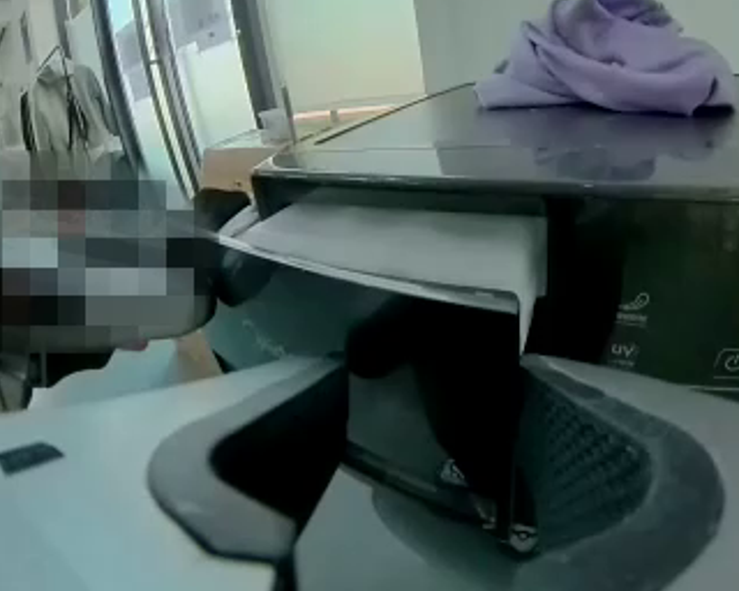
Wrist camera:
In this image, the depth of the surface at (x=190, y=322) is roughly 17 cm.
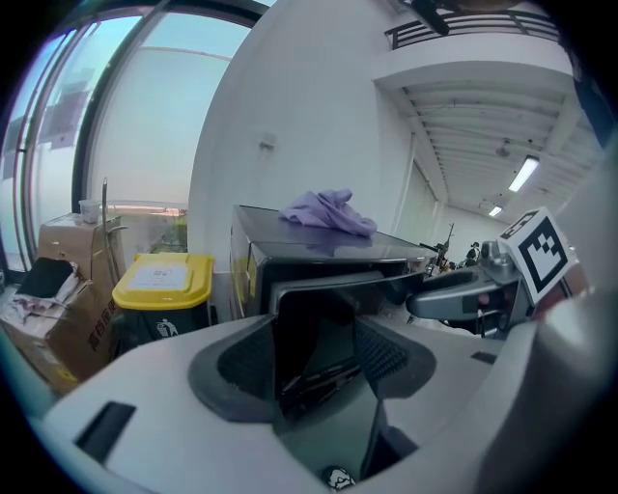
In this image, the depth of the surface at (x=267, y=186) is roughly 82 cm.
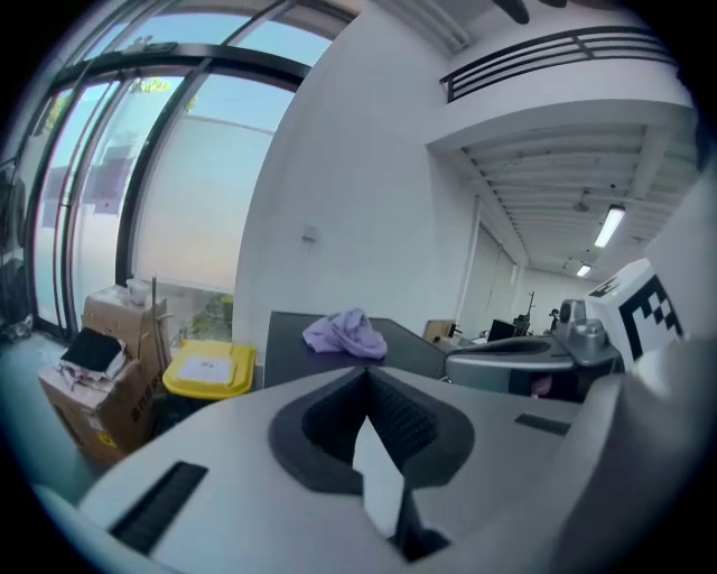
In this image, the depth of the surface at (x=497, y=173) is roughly 152 cm.
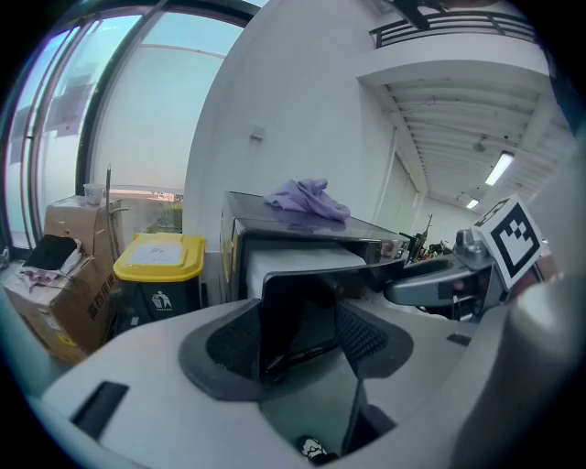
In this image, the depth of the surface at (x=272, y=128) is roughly 78 cm.
